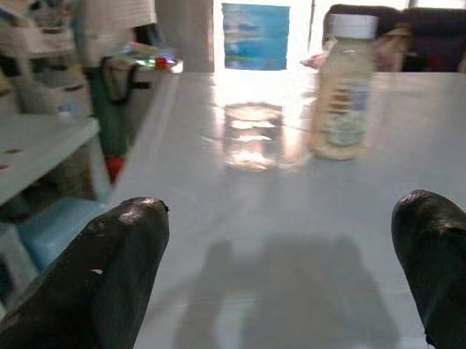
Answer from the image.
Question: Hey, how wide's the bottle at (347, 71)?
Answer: Somewhere near 4.7 cm.

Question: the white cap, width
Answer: It's about 2.1 cm across.

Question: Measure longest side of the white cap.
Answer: Probably 4.2 cm.

